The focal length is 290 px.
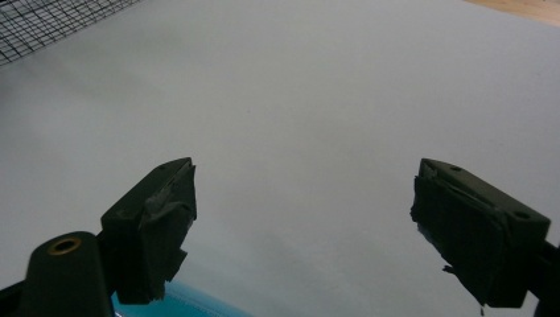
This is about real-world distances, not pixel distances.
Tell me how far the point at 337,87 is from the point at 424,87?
0.077 metres

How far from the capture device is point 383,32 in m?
0.308

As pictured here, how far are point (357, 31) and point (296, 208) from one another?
0.727 feet

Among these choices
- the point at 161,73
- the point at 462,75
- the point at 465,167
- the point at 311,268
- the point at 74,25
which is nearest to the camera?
the point at 311,268

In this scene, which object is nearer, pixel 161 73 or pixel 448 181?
pixel 448 181

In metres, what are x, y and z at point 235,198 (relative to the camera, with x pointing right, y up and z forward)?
(-0.031, -0.029, 0.205)

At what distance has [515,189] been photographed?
0.192 metres

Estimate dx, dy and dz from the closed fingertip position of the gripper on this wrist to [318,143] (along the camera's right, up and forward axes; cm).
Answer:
(2.2, 1.8, 11.6)

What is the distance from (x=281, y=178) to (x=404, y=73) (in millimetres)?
160

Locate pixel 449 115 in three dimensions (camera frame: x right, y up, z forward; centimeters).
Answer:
(13.9, 3.5, 23.4)

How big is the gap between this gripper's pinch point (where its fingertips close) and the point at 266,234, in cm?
8.9

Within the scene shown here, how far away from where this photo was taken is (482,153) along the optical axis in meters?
0.210

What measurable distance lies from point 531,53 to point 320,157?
0.233 metres

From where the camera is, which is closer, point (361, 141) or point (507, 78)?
point (361, 141)

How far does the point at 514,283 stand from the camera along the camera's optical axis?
6.5 cm

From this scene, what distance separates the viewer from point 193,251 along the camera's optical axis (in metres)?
0.185

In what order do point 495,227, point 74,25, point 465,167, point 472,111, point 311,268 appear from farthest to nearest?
point 74,25 > point 472,111 > point 465,167 > point 311,268 > point 495,227

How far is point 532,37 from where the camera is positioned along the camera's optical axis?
282 millimetres

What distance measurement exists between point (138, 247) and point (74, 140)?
23.5 centimetres

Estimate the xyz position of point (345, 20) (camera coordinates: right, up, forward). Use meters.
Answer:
(0.075, 0.157, 0.327)

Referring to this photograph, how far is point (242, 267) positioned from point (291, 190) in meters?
0.061

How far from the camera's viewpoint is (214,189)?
0.210m

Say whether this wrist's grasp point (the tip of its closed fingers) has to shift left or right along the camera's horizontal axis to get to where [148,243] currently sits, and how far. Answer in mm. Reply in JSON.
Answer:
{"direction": "left", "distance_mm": 39}

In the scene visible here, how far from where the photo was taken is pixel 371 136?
0.228 meters

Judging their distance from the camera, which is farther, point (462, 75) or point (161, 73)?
point (161, 73)

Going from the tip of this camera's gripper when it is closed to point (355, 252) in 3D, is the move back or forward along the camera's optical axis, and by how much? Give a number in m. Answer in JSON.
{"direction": "forward", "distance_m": 0.065}

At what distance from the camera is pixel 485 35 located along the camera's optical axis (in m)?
0.291
